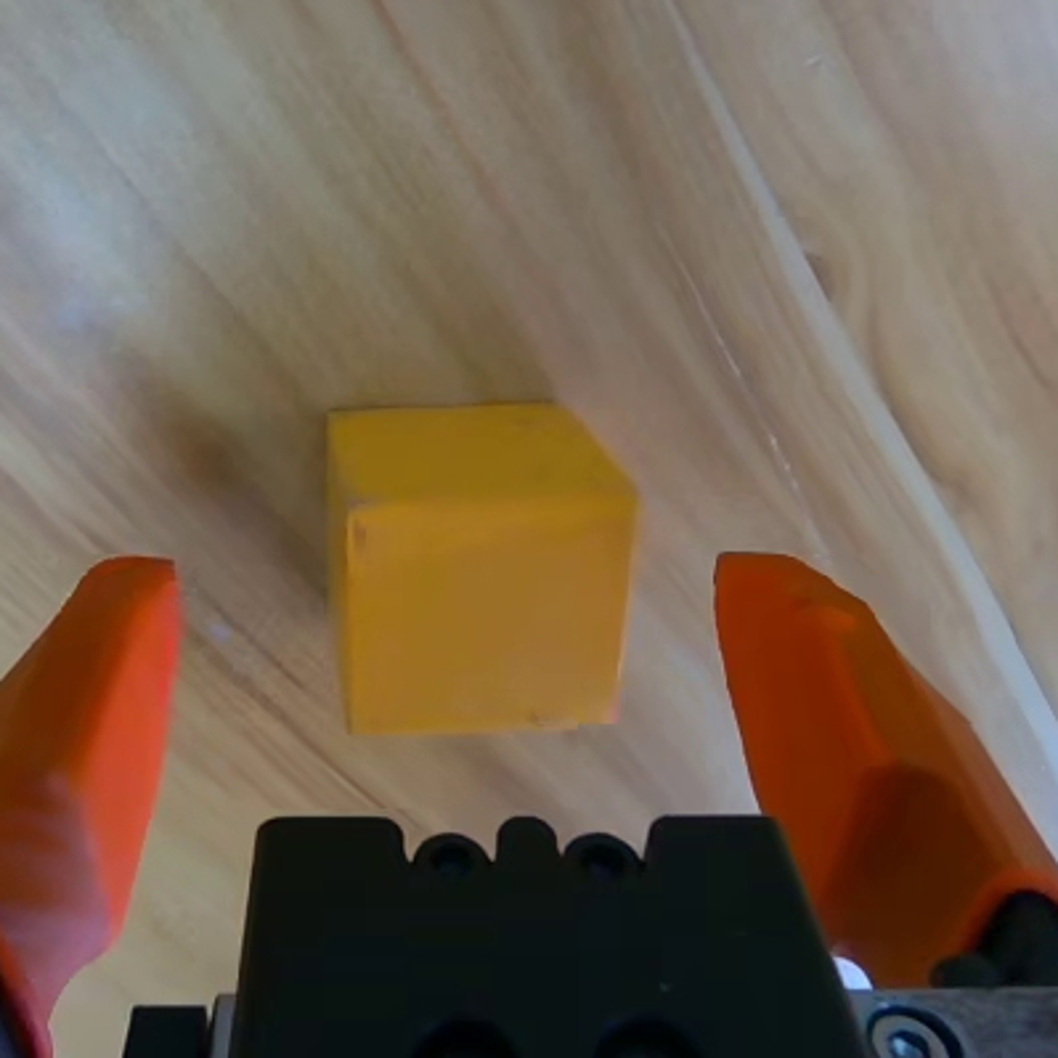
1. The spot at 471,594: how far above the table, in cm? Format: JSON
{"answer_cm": 4.0}
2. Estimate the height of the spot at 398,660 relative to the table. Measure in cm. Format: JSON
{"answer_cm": 4.0}
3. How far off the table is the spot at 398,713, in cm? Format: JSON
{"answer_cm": 4.0}
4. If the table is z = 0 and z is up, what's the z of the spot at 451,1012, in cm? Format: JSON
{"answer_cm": 11.5}
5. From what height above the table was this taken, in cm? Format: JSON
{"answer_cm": 16.1}
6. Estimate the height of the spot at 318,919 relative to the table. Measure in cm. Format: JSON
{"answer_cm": 10.7}
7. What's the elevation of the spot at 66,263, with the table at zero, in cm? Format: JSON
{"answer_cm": 0.0}
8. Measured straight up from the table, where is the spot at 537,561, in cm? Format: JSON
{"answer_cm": 4.0}
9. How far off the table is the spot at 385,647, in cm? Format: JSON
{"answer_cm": 4.0}
